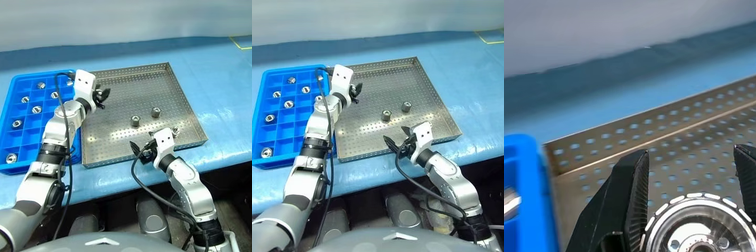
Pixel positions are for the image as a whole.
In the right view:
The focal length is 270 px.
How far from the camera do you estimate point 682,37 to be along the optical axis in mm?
525

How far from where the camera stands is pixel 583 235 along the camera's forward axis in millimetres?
66

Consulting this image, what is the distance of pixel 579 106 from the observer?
1.223 ft

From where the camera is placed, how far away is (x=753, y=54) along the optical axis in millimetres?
446

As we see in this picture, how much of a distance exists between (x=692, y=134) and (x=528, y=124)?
205 millimetres

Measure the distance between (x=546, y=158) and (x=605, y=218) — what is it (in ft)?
0.623

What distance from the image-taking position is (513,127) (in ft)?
1.154

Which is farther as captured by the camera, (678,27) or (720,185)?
(678,27)

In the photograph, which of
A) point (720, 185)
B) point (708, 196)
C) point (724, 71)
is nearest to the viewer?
point (708, 196)

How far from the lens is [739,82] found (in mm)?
301

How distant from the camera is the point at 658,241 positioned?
7.9 cm

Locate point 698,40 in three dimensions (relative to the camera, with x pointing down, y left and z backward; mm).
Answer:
(-169, -133, -510)

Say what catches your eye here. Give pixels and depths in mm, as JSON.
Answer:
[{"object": "roller", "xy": [703, 249], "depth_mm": 76}]

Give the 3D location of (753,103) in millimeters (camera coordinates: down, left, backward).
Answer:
(-29, -157, -324)

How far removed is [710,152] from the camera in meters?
0.271

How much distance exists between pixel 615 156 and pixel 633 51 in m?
0.274

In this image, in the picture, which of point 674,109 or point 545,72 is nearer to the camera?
point 674,109

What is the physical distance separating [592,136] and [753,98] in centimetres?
20.4
